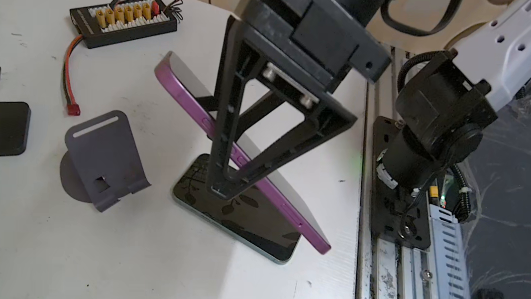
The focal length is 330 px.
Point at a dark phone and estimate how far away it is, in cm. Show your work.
Pixel: (248, 216)
Opposite edges: (185, 172), (294, 248)
Size in pixels = sqrt((294 - 185)**2 + (248 - 172)**2) = 133 px
Real size ~ 14.6 cm
Distance from the camera = focal length * real size / size in pixels = 330 * 14.6 / 133 = 36.2 cm
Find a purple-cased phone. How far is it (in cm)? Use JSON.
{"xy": [184, 87], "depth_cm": 16.1}
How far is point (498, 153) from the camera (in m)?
0.519
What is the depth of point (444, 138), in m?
0.334
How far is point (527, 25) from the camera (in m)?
0.288
